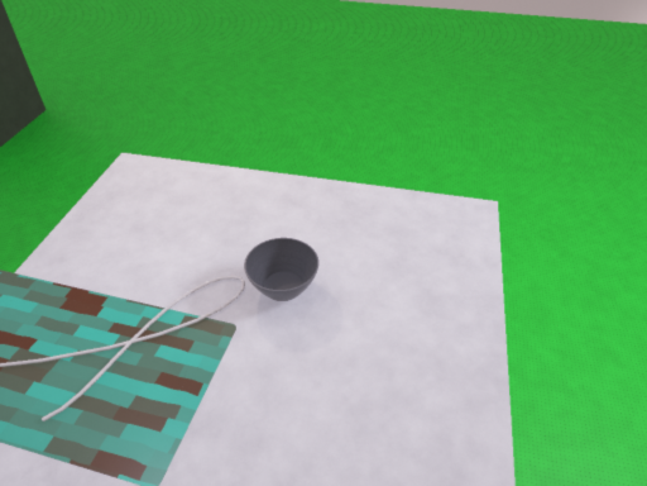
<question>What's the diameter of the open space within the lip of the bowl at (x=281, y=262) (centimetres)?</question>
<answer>Roughly 12 centimetres.</answer>
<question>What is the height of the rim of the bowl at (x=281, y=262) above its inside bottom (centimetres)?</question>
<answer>Roughly 6 centimetres.</answer>
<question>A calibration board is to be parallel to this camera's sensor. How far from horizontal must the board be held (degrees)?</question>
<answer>Roughly 47°.</answer>
